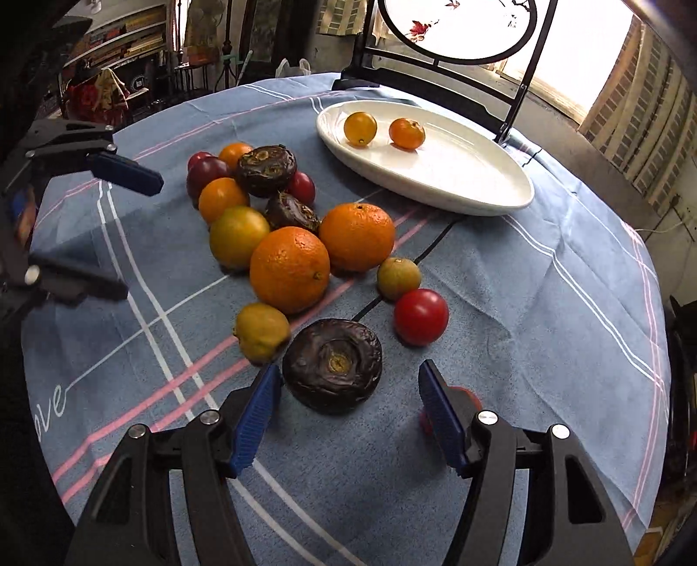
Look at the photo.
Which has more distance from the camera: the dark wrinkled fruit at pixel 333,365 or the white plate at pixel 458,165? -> The white plate.
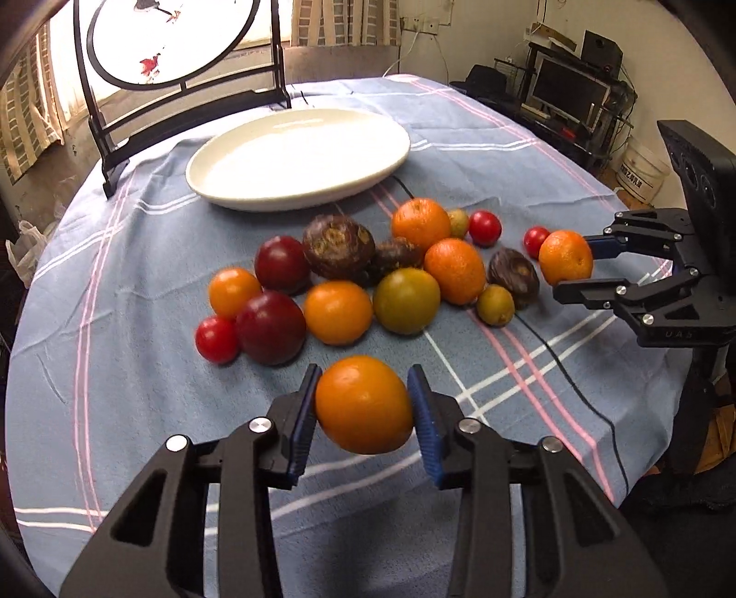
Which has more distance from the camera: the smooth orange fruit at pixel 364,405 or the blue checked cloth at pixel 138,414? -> The blue checked cloth.
